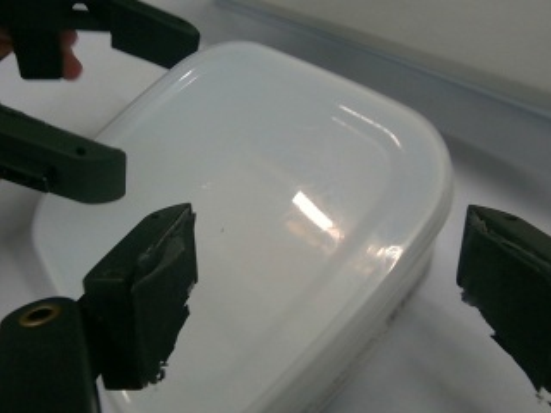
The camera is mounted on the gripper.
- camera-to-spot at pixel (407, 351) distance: 13 cm
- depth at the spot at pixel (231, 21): 28 cm
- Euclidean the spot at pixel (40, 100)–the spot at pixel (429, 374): 34 cm
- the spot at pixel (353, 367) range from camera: 14 cm
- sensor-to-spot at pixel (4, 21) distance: 16 cm
